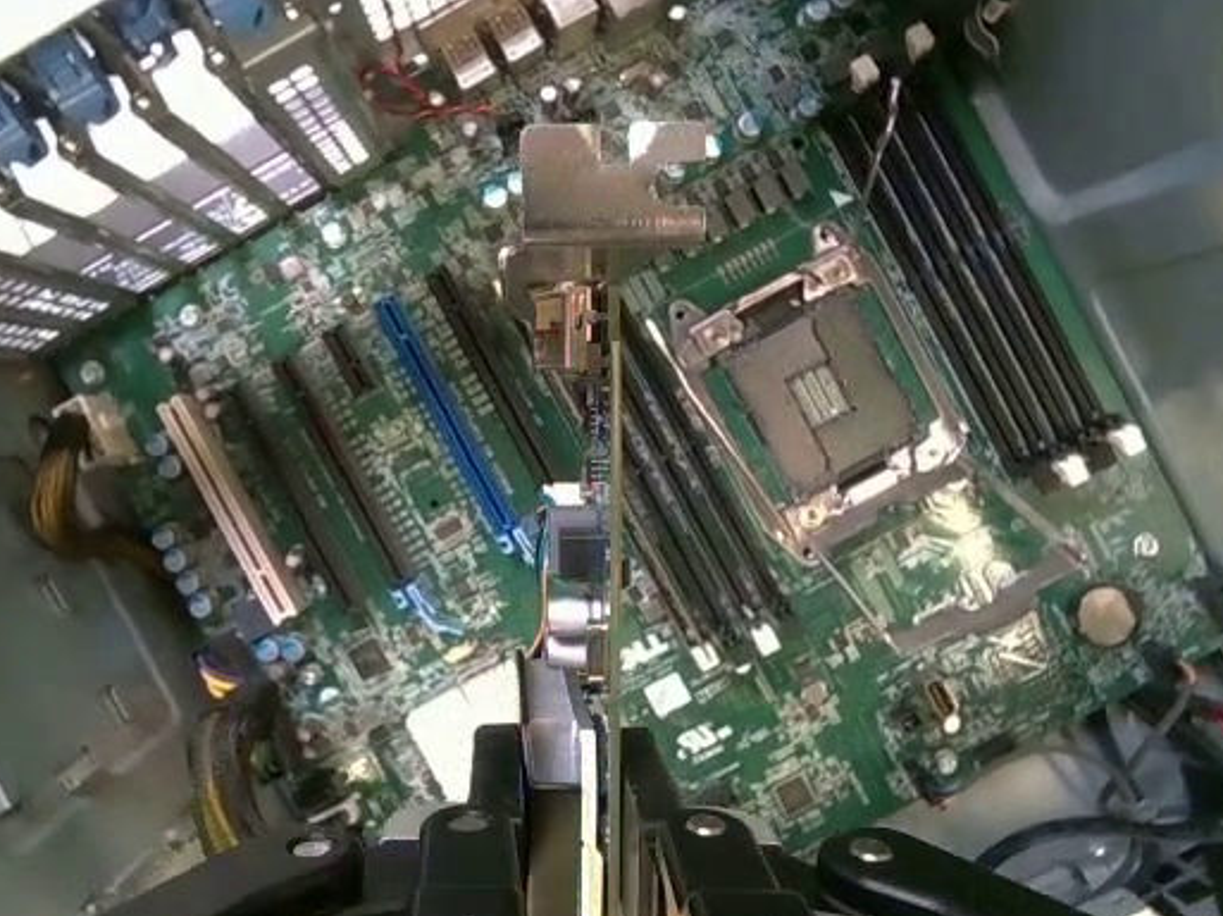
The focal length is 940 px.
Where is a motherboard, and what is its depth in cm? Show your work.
Position in the image: (911, 540)
Endpoints: (265, 666), (1038, 232)
Apparent span = √((1038 - 265)² + (666 - 232)²) = 887 px
Physical span ≈ 30.4 cm
Distance = focal length · physical span / apparent span = 940 · 30.4 / 887 = 32.2 cm
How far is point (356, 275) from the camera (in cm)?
32.8
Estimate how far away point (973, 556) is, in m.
0.320
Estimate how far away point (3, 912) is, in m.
0.203
